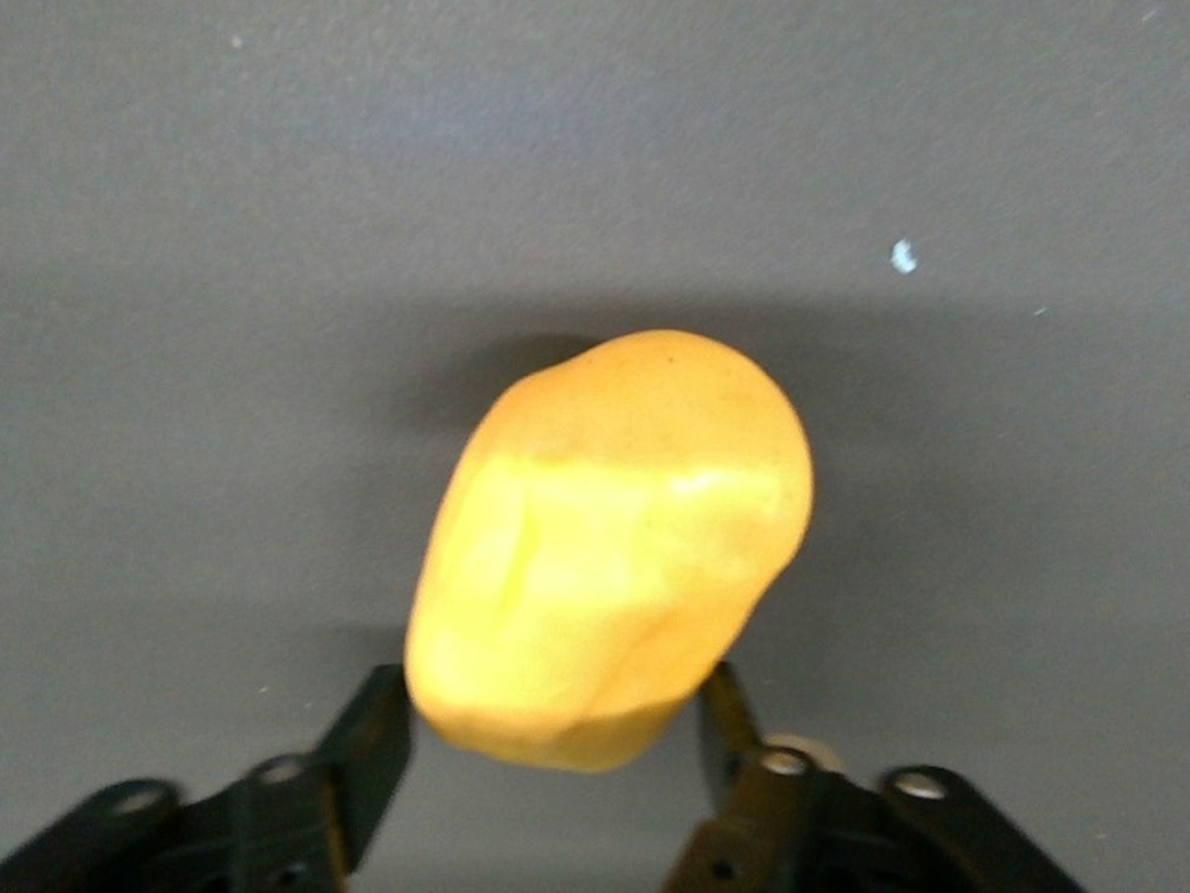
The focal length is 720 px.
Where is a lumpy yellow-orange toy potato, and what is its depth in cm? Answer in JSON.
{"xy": [625, 510], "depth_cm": 11.5}
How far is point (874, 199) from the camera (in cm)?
14.5
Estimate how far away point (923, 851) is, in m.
0.095
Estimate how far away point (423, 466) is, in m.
0.161
